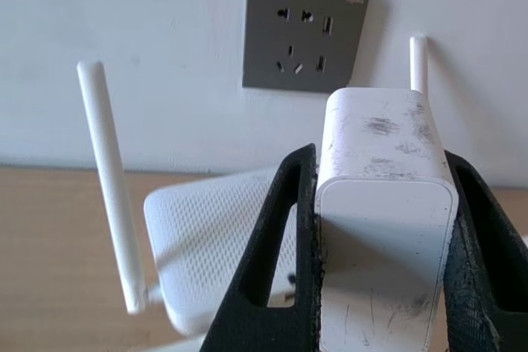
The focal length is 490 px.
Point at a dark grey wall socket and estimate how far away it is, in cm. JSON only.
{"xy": [305, 16], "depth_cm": 35.4}
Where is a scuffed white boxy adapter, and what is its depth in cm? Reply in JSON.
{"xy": [388, 199], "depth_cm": 9.9}
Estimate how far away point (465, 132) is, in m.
0.458
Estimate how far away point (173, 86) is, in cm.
39.0
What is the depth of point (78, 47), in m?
0.359
